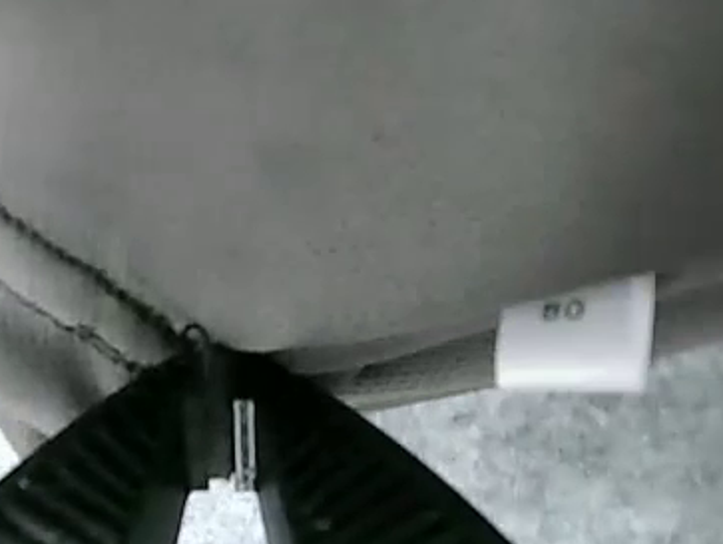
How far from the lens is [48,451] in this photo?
10.2cm

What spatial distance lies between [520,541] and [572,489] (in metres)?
0.013

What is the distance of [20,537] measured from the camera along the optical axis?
0.090 m

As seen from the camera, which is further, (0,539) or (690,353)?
(690,353)

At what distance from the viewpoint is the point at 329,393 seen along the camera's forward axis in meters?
0.119

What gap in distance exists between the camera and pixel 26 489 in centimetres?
9.6

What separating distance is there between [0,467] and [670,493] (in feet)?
0.315

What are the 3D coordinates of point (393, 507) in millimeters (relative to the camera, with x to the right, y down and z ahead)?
(3, 25, 99)

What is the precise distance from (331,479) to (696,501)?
0.067 meters

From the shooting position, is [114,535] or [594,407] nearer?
[114,535]

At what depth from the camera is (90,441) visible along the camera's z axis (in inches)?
4.10

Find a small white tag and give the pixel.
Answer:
[572,333]

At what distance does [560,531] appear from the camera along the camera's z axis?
143 mm

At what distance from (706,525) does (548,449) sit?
0.033 m

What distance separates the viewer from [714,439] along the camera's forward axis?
135 millimetres

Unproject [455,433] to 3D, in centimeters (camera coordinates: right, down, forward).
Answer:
(1.3, 2.2, 12.8)

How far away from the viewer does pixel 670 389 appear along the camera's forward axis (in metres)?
0.128
